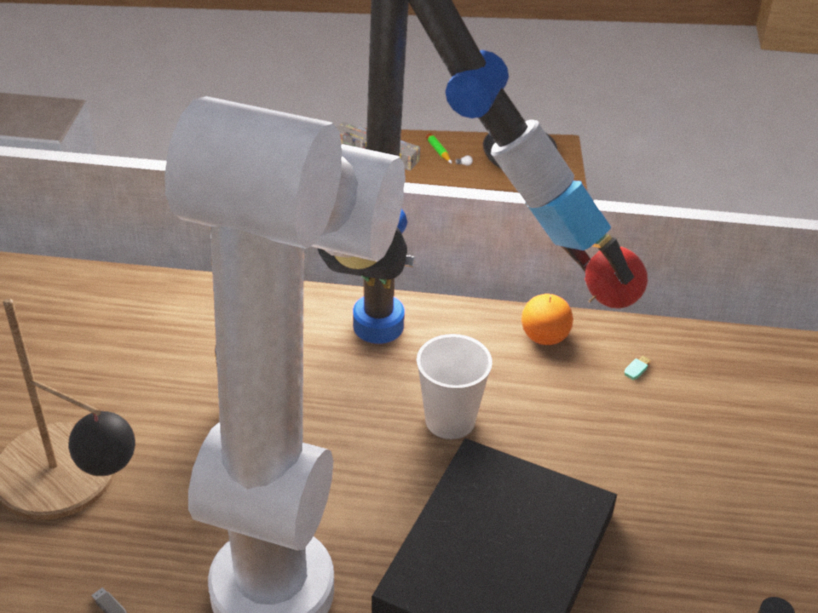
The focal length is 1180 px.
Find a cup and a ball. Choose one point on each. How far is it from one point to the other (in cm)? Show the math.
Cup: at (452, 369), depth ~ 144.3 cm
Ball: at (101, 443), depth ~ 117.8 cm
Difference across the image ~ 36.4 cm
Depth difference = 144.3 - 117.8 = 26.5 cm
Distance = sqrt(difference across the image**2 + depth difference**2) = sqrt(36.4**2 + 26.5**2) = 45.0 cm
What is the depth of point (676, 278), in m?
1.657
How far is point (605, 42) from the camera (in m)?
3.740
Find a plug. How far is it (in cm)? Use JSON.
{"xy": [636, 368], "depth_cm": 151.7}
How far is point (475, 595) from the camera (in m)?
1.225
